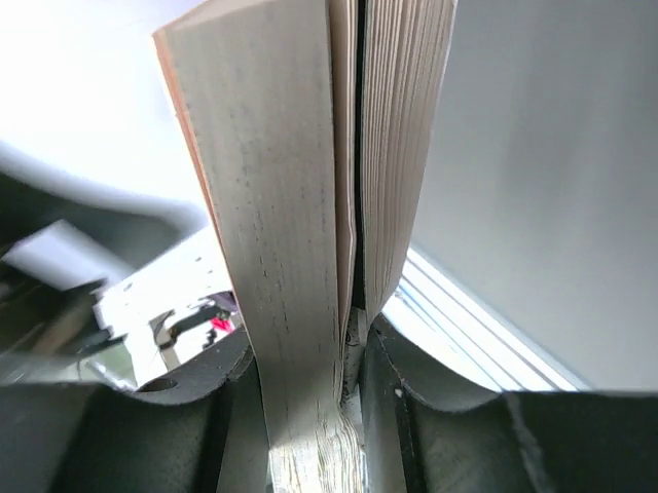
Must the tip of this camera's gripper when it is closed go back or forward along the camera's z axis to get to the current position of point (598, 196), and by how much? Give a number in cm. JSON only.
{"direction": "forward", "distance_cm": 7.0}

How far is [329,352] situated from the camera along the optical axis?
0.10m

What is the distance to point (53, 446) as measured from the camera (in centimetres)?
4.5

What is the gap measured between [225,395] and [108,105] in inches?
25.96

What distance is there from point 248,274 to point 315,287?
15 millimetres

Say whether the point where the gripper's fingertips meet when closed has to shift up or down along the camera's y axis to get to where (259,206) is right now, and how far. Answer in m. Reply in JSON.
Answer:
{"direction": "up", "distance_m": 0.028}

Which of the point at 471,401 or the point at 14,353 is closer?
the point at 471,401

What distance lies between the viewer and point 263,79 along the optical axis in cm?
6.1

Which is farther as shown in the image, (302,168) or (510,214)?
(510,214)

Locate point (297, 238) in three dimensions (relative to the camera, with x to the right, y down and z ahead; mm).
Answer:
(-6, -2, 78)

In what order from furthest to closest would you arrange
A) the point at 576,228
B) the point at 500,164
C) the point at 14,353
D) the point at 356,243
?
1. the point at 500,164
2. the point at 576,228
3. the point at 14,353
4. the point at 356,243

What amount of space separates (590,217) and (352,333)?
19.3 centimetres

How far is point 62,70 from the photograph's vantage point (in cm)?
56.1

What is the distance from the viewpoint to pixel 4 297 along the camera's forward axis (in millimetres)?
215

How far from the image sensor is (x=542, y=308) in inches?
11.22

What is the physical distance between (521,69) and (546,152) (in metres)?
0.05

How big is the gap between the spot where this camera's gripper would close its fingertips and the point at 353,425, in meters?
0.04

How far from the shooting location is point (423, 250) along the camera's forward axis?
0.39 meters

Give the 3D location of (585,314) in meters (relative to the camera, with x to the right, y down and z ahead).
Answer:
(0.164, 0.042, 0.255)

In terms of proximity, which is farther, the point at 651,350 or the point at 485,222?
the point at 485,222

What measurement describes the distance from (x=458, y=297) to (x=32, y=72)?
2.052 feet

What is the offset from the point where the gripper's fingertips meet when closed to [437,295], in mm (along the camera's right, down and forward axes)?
(112, 25, 253)

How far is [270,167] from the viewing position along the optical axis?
69 millimetres

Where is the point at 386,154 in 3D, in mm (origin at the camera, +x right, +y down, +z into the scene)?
(11, -18, 77)

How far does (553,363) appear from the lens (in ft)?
0.97

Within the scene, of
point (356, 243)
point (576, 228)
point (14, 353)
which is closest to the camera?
point (356, 243)

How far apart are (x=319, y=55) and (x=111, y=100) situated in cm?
66.5
